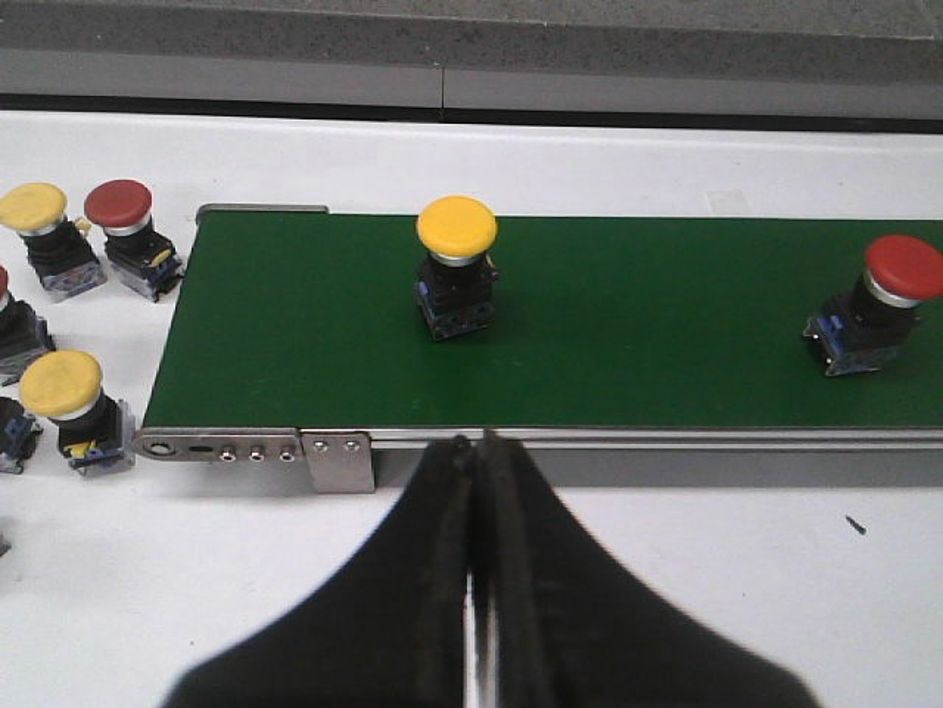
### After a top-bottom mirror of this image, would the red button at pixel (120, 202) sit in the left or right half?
left

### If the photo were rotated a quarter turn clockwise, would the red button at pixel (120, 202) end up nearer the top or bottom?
top

